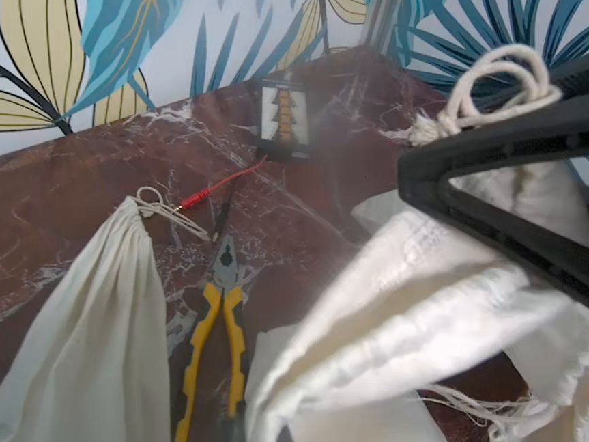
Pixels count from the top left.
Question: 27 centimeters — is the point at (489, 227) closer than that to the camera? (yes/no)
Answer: Yes

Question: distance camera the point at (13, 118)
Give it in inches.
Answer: Its depth is about 18.2 inches.

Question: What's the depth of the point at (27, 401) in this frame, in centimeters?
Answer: Roughly 23.9 centimeters.

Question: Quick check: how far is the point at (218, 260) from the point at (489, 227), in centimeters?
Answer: Approximately 30.5 centimeters.

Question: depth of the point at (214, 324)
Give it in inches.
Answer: It's about 15.5 inches away.

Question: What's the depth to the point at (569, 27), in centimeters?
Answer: It's about 60.2 centimeters away.

